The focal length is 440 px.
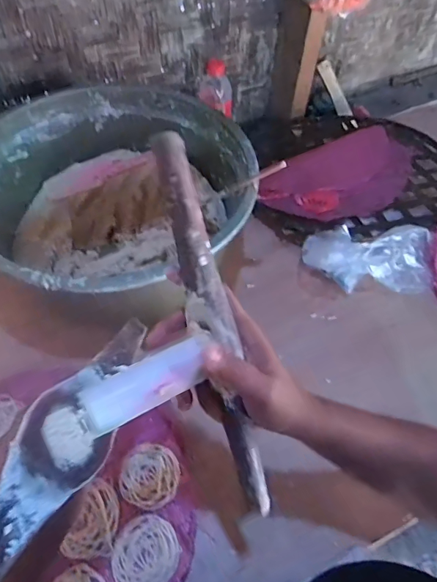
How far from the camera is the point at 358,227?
2.428 feet

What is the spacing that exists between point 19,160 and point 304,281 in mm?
503

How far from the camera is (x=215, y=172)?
757mm

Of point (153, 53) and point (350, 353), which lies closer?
point (350, 353)

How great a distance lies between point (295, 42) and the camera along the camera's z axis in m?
0.883

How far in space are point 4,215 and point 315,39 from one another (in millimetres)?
659

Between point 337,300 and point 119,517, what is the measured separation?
16.69 inches

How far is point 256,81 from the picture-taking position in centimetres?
100.8

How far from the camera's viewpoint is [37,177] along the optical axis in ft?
2.498

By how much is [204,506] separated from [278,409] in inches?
11.09

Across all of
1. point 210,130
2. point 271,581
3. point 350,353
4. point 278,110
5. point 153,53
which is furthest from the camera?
point 278,110

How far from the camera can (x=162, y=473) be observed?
531mm

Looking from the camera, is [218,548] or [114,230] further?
[114,230]

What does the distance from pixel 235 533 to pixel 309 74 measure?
857mm

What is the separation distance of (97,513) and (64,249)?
15.24 inches

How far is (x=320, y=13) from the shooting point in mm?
804

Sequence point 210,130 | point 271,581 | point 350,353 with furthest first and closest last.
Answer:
point 210,130 → point 350,353 → point 271,581

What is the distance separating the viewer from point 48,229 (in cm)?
68.1

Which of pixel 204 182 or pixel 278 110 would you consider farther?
pixel 278 110

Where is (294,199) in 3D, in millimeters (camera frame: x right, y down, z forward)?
(135, -164, 791)

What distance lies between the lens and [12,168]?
2.346ft

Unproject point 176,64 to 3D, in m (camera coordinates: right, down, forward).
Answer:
(-0.084, -0.450, 0.883)

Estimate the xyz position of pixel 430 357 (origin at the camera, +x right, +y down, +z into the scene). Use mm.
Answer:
(300, 94, 627)
